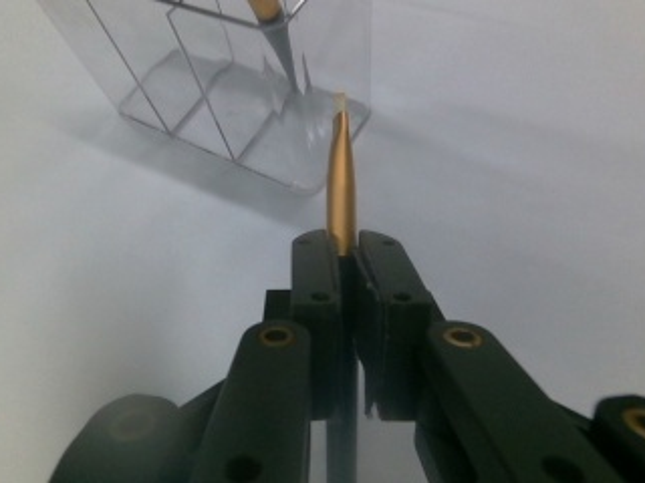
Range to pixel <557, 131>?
Somewhere near 19.3 cm.
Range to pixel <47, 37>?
Somewhere near 26.8 cm.
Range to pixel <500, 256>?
Somewhere near 17.0 cm.
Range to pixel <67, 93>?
Somewhere near 24.1 cm.
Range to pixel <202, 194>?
Somewhere near 19.9 cm.
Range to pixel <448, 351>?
Somewhere near 6.6 cm.
